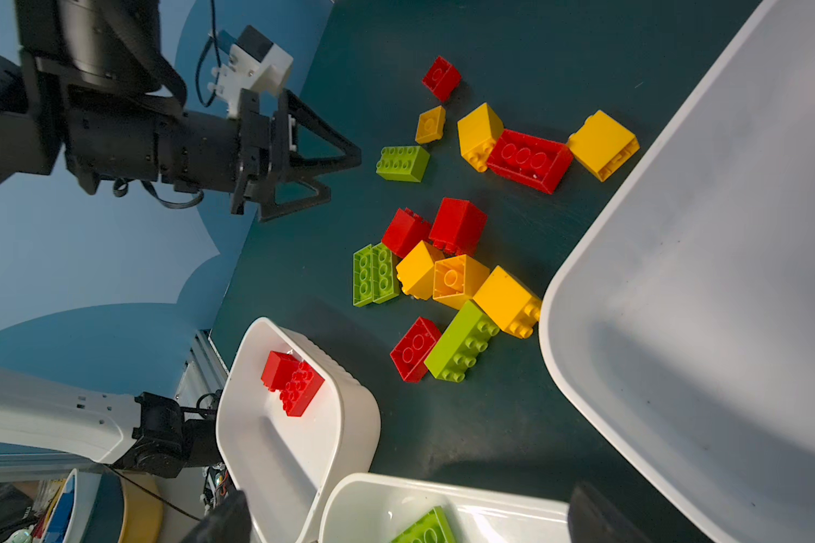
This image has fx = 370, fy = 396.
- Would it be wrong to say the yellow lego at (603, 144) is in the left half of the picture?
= yes
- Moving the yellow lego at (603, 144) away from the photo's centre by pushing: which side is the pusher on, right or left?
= left
